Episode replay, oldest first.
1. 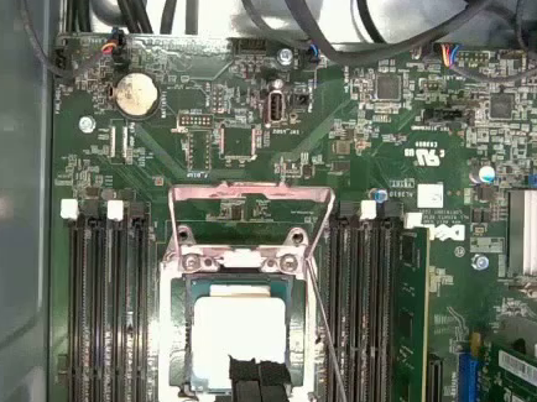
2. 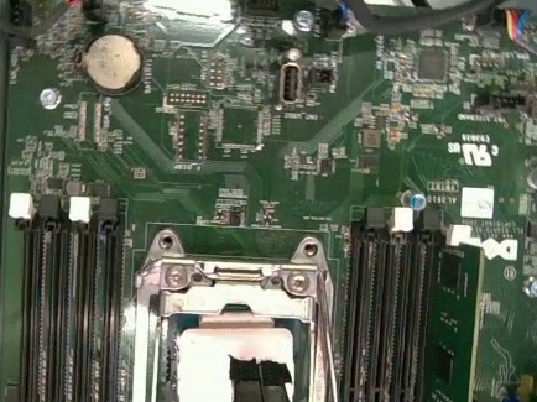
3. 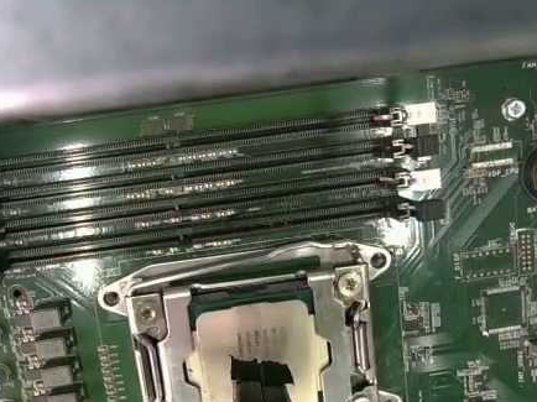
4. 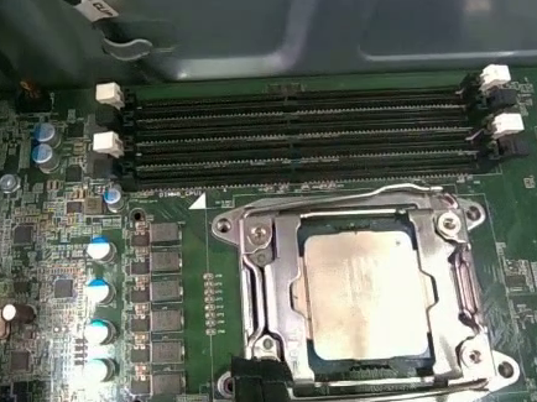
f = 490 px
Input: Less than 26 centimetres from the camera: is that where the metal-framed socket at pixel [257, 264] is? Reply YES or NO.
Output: YES
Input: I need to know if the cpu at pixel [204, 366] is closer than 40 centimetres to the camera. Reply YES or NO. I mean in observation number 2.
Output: YES
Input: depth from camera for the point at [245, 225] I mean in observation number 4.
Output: approx. 18.3 centimetres
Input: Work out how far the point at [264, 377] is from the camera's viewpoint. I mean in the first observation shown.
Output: approx. 14.2 centimetres
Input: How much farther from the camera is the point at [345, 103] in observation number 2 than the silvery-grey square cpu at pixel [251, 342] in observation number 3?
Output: 2.6 centimetres
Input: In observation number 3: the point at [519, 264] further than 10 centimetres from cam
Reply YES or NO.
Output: YES
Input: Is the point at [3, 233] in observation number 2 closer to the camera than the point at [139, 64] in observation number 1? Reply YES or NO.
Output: YES
